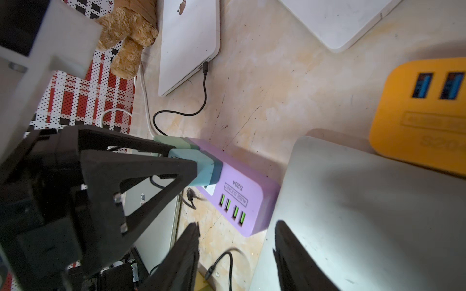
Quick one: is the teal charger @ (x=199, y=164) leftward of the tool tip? yes
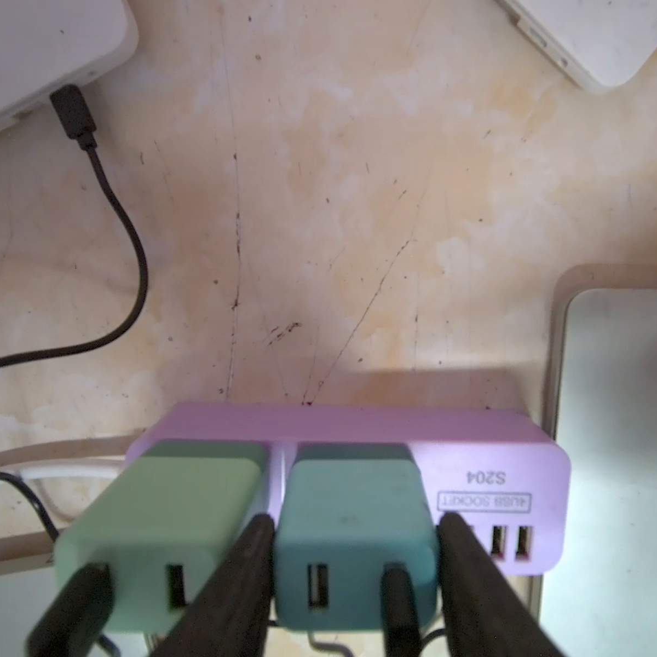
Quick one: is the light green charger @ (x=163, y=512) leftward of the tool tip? yes
